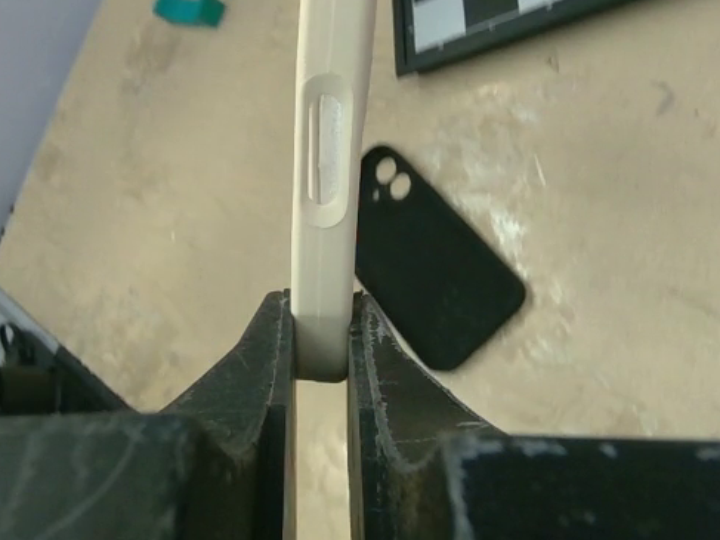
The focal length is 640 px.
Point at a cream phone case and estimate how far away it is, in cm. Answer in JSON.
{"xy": [334, 88], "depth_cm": 10.8}
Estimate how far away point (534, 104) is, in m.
0.387
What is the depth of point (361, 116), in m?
0.110
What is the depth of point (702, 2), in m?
0.343
